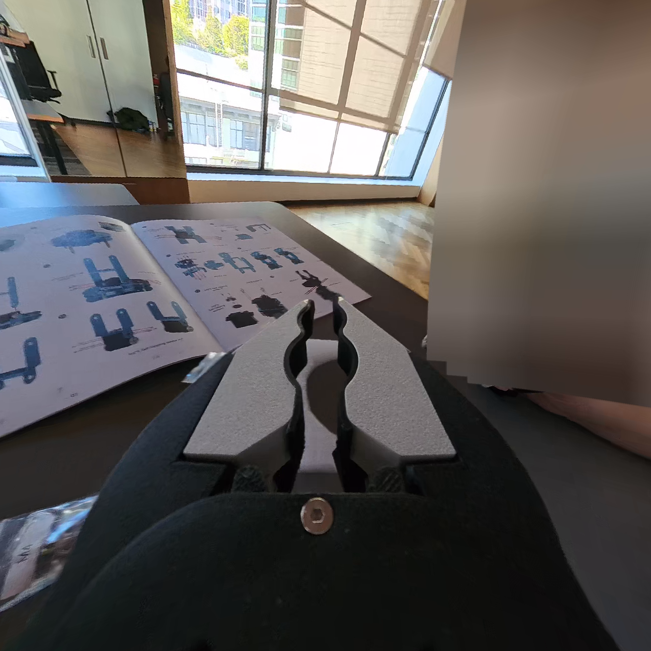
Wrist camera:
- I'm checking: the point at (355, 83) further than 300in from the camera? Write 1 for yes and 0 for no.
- 0
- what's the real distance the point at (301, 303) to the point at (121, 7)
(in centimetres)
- It comes to 287.2cm.
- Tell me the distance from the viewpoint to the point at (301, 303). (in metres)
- Around 0.127m.
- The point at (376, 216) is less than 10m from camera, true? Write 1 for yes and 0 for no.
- 1
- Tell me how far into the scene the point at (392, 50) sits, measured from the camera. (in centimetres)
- It's roughly 375.2cm from the lens.
